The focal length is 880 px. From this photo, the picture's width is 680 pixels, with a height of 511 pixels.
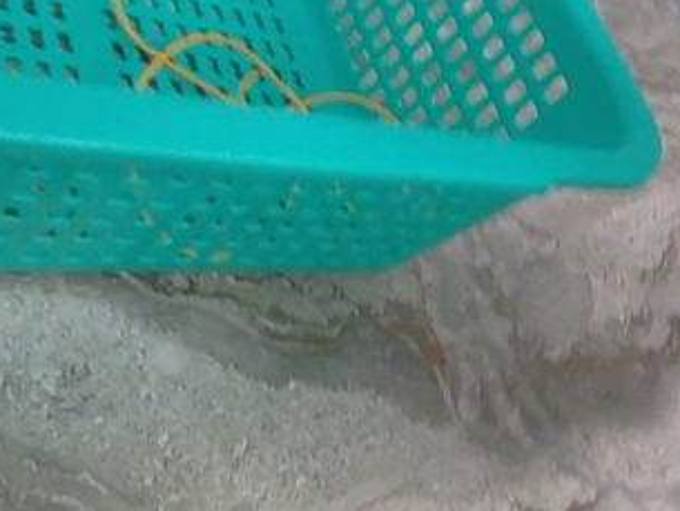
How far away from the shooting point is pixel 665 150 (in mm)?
492

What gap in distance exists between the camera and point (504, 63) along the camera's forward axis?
31.2 cm

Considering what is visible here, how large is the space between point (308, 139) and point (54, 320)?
0.11m

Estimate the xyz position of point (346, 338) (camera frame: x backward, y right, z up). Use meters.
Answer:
(-0.305, 0.003, -0.029)

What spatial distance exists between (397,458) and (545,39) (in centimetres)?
15.0

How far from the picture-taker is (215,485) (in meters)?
0.25

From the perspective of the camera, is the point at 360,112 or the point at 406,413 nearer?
the point at 406,413

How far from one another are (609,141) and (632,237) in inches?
6.65

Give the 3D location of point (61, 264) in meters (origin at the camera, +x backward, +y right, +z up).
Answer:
(-0.259, -0.077, -0.003)

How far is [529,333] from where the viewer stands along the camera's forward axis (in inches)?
13.72

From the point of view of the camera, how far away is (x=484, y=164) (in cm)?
21.7

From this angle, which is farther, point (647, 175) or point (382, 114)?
point (382, 114)

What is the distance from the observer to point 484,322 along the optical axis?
13.43 inches

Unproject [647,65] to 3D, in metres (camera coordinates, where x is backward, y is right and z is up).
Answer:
(-0.544, 0.194, 0.120)

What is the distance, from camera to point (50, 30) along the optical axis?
321 millimetres

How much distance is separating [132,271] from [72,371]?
4.1 cm

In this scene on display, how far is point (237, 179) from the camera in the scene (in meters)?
0.22

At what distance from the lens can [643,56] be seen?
0.55 m

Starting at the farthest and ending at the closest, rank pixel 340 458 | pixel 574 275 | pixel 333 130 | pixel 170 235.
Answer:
pixel 574 275 > pixel 340 458 > pixel 170 235 > pixel 333 130

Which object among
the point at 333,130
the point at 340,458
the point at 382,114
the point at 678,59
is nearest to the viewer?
the point at 333,130

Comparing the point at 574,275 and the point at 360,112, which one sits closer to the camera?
the point at 360,112

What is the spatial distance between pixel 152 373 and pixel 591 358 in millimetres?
186
